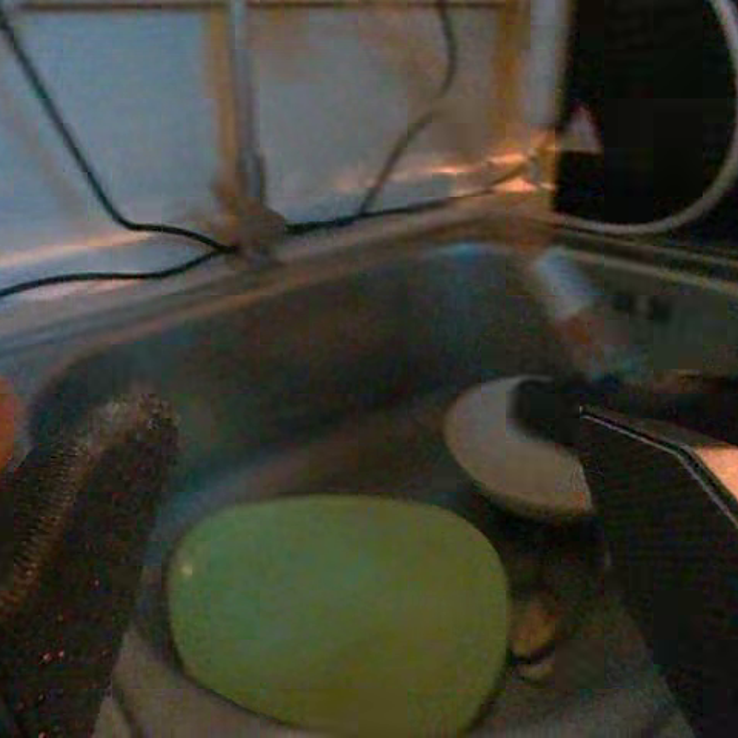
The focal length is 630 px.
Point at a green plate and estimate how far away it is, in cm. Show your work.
Position in the image: (342, 608)
Edges: (166, 615), (508, 615)
Size in the image = 508 - 166 = 342 px
Real size ≈ 22.8 cm
Depth = focal length * real size / size in the image = 630 * 22.8 / 342 = 42.0 cm
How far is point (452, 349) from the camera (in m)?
0.61
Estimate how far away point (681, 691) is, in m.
0.08
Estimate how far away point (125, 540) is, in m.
0.08
